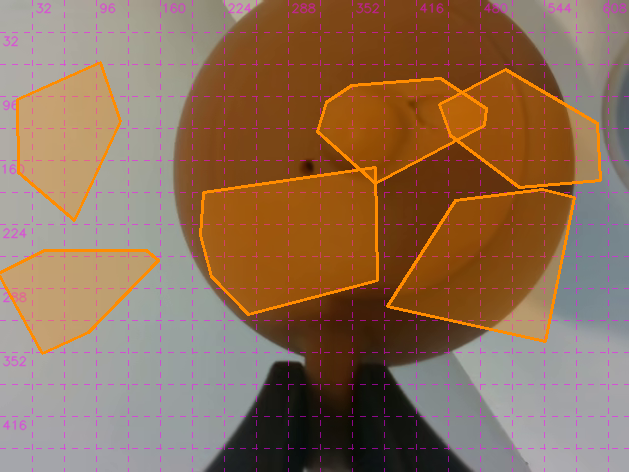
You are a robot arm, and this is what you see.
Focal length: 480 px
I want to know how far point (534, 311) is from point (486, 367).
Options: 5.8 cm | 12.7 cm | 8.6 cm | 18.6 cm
5.8 cm
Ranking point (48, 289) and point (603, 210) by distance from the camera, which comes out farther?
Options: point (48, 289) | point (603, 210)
point (48, 289)
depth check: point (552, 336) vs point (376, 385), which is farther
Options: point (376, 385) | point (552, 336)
point (552, 336)
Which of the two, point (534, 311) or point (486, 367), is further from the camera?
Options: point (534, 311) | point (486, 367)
point (486, 367)
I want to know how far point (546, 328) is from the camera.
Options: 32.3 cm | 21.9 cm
21.9 cm
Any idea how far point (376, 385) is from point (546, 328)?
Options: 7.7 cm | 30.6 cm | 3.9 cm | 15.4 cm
15.4 cm
